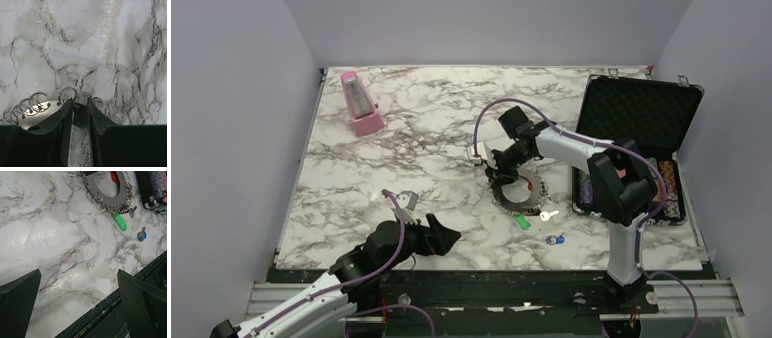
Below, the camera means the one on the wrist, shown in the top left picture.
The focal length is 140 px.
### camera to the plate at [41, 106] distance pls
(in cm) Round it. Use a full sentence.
Along the camera's viewing axis, the plate at [41, 106] is 16 centimeters out.

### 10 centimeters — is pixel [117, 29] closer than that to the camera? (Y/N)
N.

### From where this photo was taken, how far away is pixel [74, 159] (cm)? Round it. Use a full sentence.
The distance from the camera to pixel [74, 159] is 17 centimeters.

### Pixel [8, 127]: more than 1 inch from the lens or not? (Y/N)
Y.

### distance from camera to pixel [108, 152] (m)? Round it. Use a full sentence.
Relative to the camera, pixel [108, 152] sits at a depth of 0.05 meters.

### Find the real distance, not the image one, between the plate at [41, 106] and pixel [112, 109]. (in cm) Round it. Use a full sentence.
From the plate at [41, 106] to pixel [112, 109] it is 9 centimeters.

